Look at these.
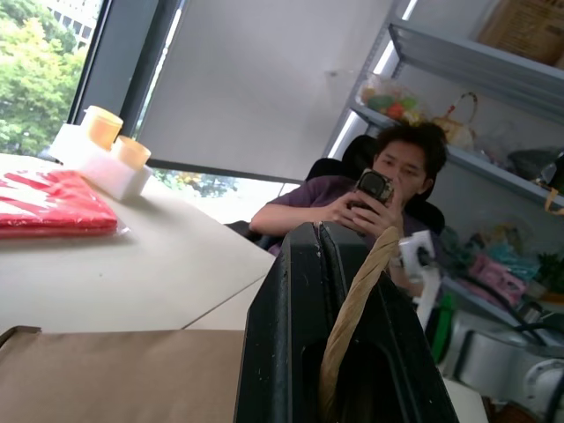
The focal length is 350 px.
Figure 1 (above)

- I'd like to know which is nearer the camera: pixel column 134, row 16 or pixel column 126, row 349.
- pixel column 126, row 349
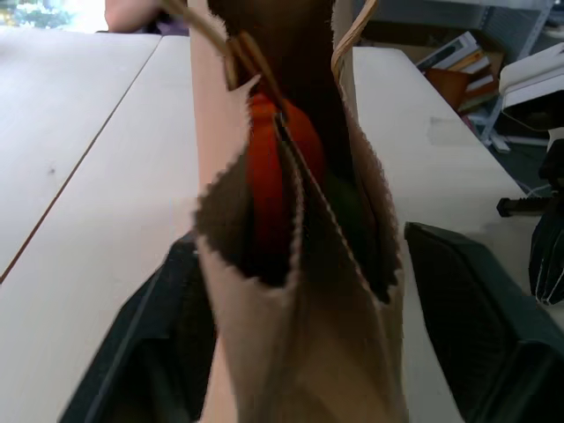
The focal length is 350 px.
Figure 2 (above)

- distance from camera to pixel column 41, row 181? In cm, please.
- around 26.1 centimeters
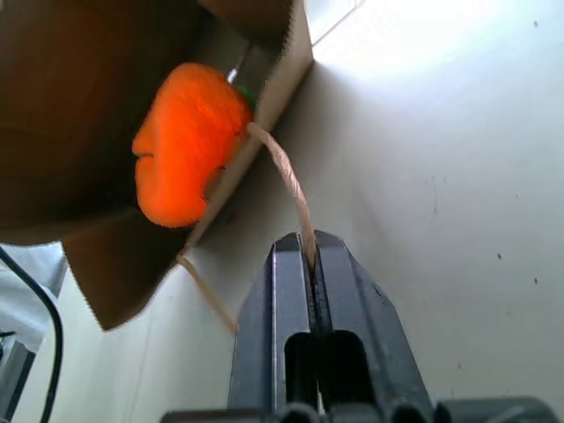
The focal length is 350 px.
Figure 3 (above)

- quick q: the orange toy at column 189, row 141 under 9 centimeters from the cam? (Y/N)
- N
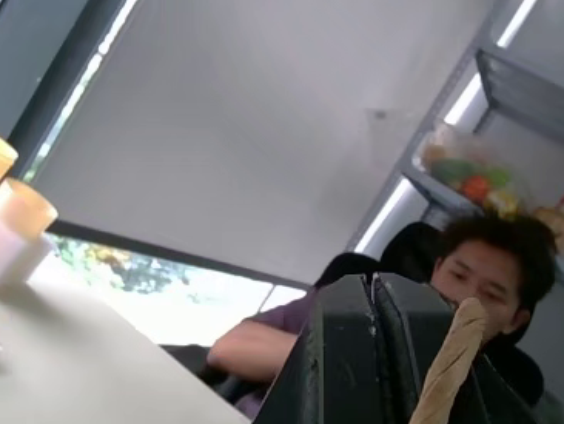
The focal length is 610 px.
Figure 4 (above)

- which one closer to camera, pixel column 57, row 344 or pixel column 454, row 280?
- pixel column 57, row 344
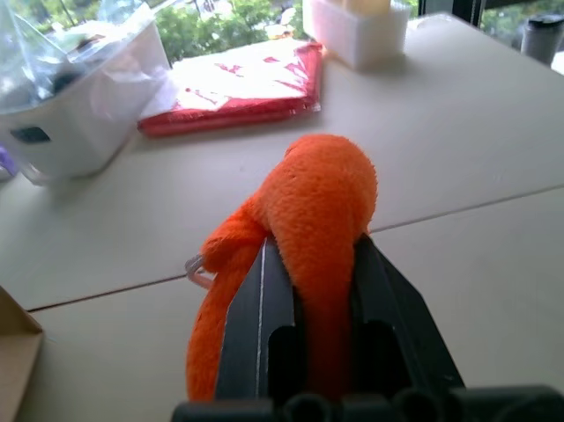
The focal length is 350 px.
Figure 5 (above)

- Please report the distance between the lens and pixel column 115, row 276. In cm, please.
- around 26.0 centimeters
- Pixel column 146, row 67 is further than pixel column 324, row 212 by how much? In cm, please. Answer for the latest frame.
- around 42.0 centimeters
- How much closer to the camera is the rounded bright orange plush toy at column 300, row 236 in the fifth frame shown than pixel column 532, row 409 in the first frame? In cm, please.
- 21.3 centimeters
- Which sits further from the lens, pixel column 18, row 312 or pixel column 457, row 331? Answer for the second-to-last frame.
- pixel column 18, row 312
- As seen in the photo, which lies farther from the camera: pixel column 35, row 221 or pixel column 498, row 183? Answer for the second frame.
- pixel column 498, row 183
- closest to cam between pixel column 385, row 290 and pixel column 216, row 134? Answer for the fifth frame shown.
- pixel column 385, row 290
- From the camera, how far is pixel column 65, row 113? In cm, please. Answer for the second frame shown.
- around 33.9 centimeters
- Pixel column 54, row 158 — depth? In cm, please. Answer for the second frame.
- around 28.4 centimeters
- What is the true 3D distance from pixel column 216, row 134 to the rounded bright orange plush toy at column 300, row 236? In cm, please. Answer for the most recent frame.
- around 33.8 centimeters
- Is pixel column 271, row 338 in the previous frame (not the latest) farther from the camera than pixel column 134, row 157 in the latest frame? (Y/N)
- Y
